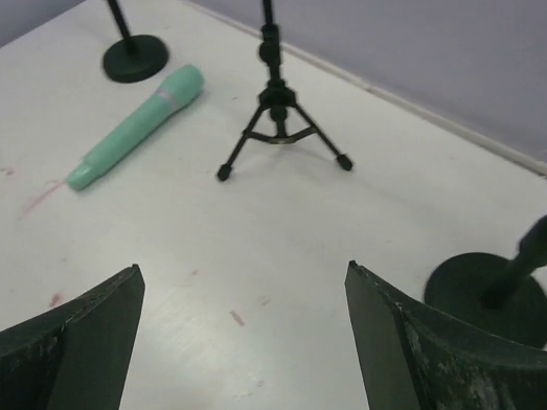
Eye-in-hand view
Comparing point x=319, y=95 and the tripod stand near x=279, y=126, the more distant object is point x=319, y=95.
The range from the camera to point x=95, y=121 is 23.5 inches.
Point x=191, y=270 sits 17.3 inches from the camera.
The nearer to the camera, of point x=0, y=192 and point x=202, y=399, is point x=202, y=399.
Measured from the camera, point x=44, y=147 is 22.7 inches away.
